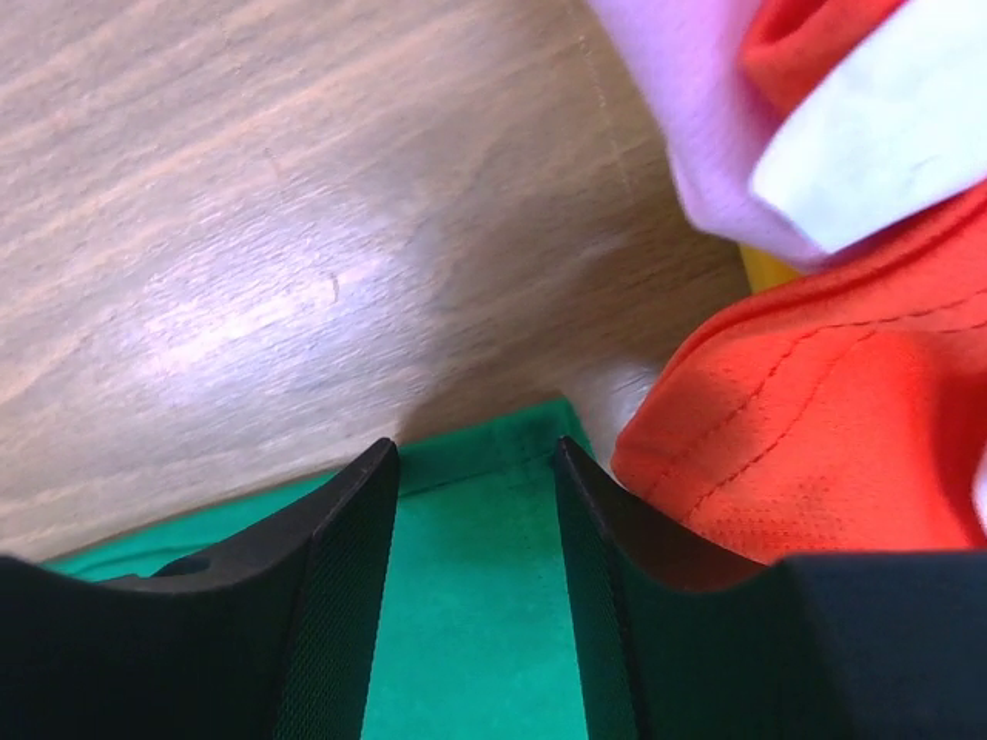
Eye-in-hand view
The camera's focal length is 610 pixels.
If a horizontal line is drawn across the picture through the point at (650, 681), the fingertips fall above it.
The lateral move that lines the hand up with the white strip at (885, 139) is 0.036 m right.
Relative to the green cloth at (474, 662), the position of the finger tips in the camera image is higher.
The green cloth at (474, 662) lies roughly 0.067 m from the fingertips.
